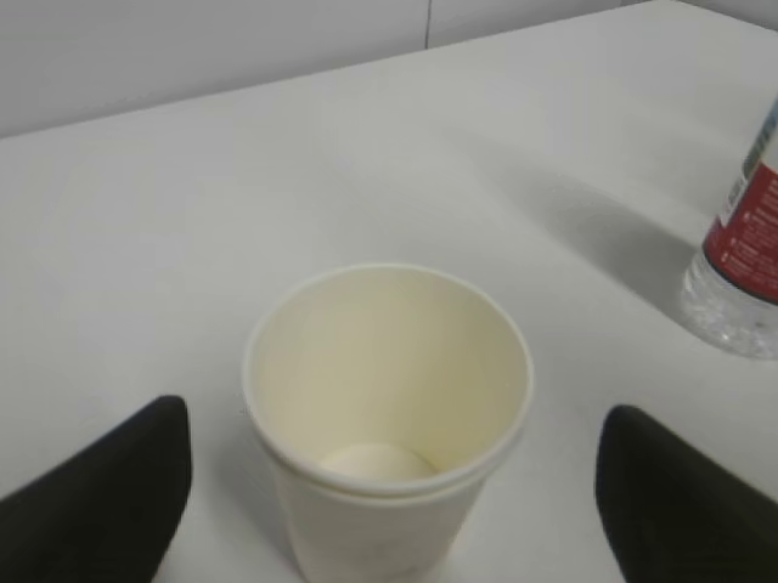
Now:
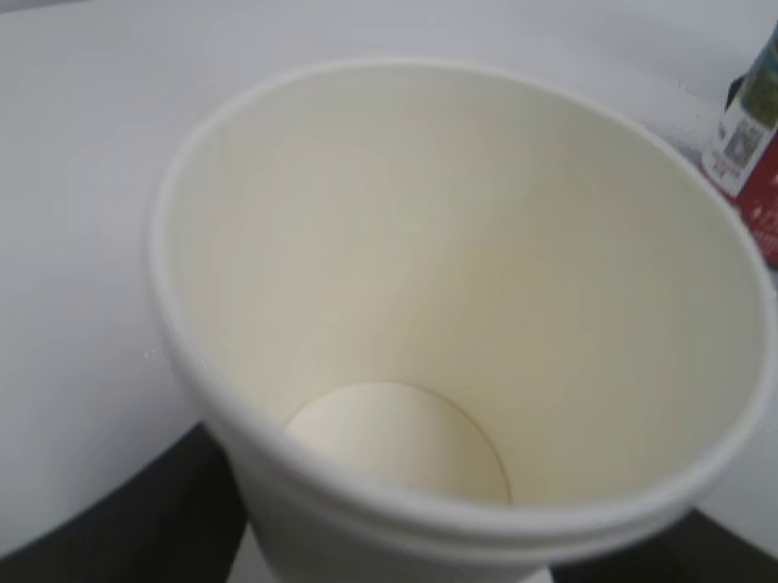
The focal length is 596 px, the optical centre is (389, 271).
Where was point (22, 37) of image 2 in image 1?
[175, 114]
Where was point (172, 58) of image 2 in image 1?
[285, 130]
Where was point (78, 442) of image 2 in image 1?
[217, 414]
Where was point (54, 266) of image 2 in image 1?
[201, 293]
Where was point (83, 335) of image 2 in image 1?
[220, 343]
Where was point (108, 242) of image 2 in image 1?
[237, 276]
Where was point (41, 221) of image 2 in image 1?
[192, 260]
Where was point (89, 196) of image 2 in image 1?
[224, 241]
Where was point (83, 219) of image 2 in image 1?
[220, 258]
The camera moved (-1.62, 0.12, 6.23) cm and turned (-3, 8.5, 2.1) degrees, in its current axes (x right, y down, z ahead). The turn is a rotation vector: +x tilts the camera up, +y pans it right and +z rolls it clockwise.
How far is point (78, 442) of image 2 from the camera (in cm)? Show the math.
In image 1: (217, 414)
Lens distortion: small
With the camera's turn undone = (217, 414) rotated by (3, -8.5, -2.1) degrees = (124, 396)
Parallax in x = 124 - 78 = 46 px
Pixels from centre = 124 - 389 = -265 px
Depth = (focal length * move right - pixels from centre * move ahead) / parallax = (596 * (-1.62) - (-265) * 6.23) / 46 = (-965.52 - (-1650.95)) / 46 = 685.43 / 46 = 14.9 cm
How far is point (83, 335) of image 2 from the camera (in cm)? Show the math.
In image 1: (220, 343)
Lens distortion: small
With the camera's turn undone = (220, 343) rotated by (3, -8.5, -2.1) degrees = (123, 323)
Parallax in x = 123 - 83 = 40 px
Pixels from centre = 123 - 389 = -266 px
Depth = (focal length * move right - pixels from centre * move ahead) / parallax = (596 * (-1.62) - (-266) * 6.23) / 40 = (-965.52 - (-1657.18)) / 40 = 691.66 / 40 = 17.3 cm
